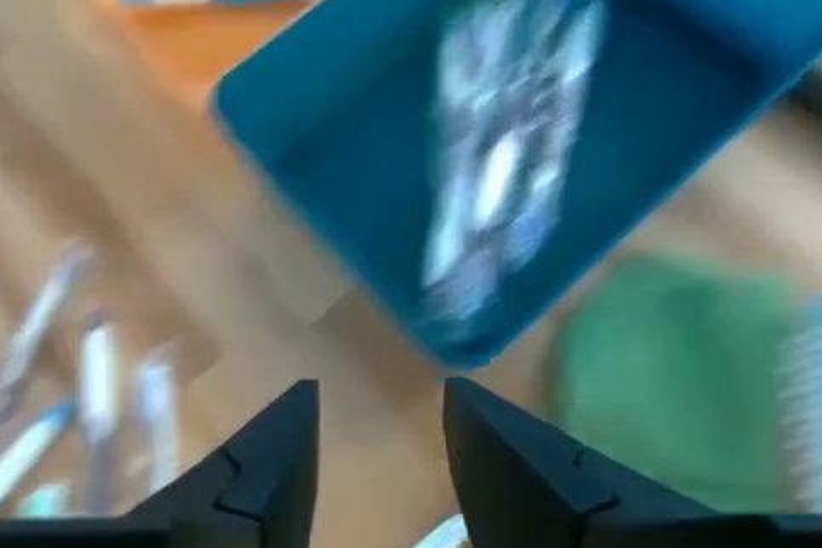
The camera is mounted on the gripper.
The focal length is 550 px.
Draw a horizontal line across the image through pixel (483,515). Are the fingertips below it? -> No.
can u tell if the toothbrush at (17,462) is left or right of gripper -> The toothbrush at (17,462)? left.
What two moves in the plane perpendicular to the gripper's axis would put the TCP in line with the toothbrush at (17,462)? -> Move the gripper 6.9 inches left and 4.7 inches down.
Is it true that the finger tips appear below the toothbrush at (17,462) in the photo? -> No.
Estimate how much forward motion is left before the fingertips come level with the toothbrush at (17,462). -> The toothbrush at (17,462) is 5.4 inches ahead.
